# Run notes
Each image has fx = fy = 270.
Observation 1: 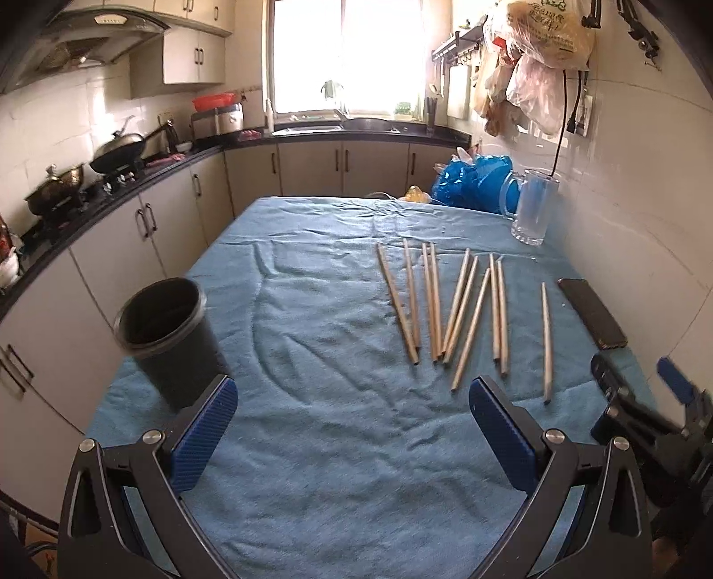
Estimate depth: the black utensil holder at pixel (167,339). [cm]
14.8 centimetres
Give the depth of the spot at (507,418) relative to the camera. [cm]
7.6 centimetres
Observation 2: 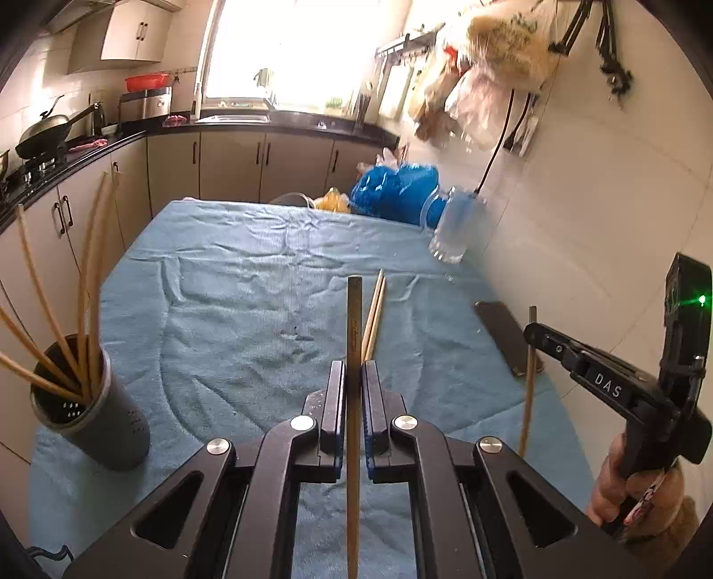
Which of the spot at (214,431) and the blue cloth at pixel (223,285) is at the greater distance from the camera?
The blue cloth at pixel (223,285)
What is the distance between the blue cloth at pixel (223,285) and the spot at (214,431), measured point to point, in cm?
20.6 centimetres
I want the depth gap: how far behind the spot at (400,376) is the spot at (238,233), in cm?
14.4 centimetres
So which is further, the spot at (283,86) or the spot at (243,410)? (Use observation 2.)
The spot at (283,86)
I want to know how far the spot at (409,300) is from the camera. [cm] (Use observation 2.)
42.5 centimetres
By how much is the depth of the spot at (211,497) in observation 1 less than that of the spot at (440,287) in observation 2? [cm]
33.0 centimetres
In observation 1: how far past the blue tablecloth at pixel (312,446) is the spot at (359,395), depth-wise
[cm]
4.1 centimetres
